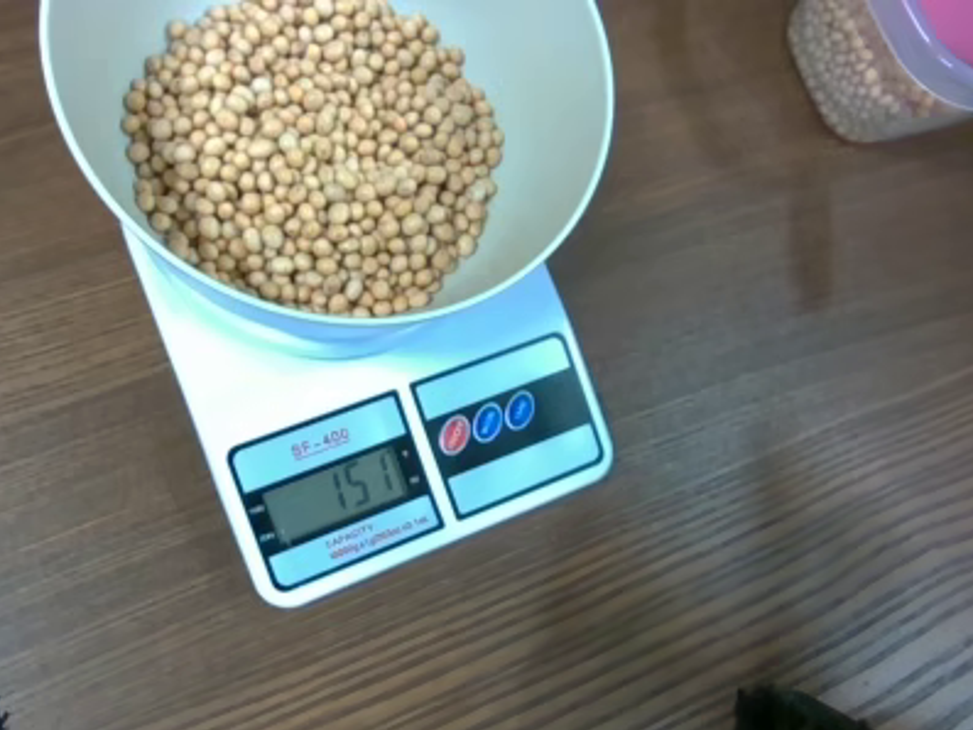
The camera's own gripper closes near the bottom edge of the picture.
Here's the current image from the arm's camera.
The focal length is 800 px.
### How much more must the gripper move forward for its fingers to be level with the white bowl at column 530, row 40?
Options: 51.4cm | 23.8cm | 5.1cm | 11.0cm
23.8cm

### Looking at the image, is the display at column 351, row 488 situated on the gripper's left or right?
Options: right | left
left

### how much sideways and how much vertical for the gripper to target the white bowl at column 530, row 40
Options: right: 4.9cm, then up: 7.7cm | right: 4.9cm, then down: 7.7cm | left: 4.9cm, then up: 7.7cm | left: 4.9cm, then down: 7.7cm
right: 4.9cm, then up: 7.7cm

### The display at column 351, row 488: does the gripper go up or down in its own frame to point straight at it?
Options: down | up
down

